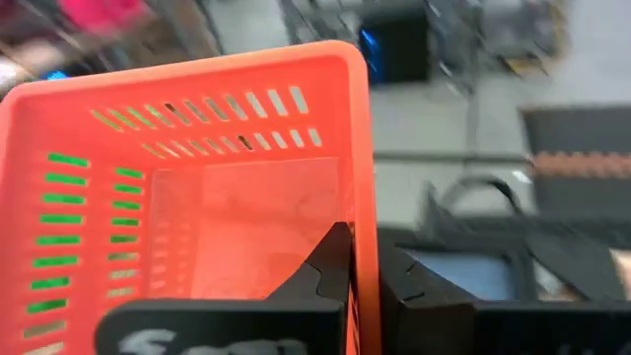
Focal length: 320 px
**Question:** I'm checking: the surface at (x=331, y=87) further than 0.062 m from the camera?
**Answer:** Yes.

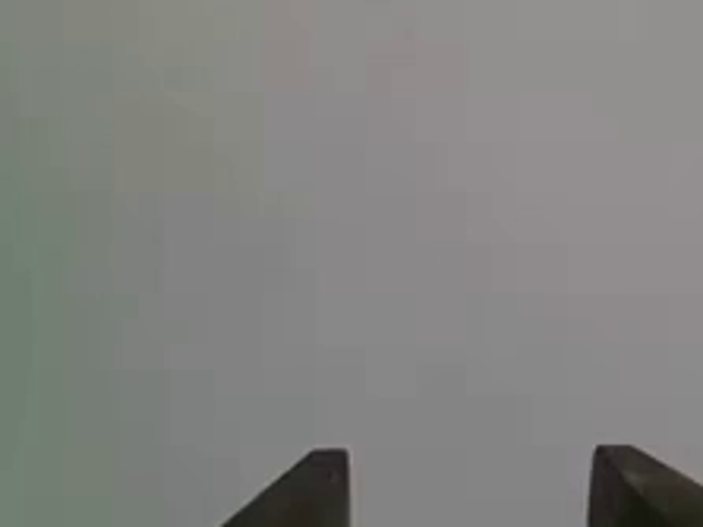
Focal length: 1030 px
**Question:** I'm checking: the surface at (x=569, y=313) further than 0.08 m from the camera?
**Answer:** Yes.

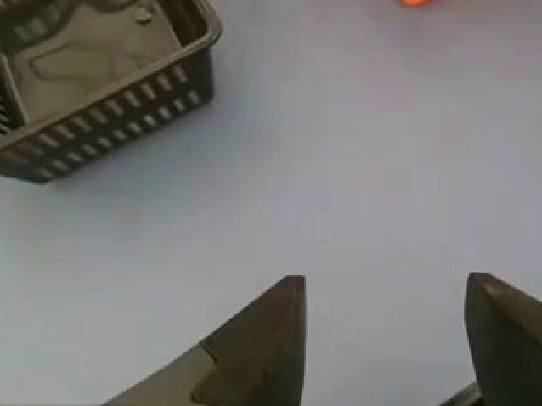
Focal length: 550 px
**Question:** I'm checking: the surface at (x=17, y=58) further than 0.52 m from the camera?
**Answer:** No.

